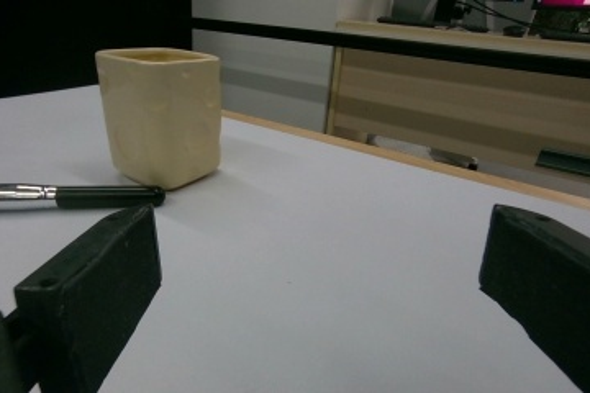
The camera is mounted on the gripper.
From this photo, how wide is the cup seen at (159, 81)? about 9.7 cm
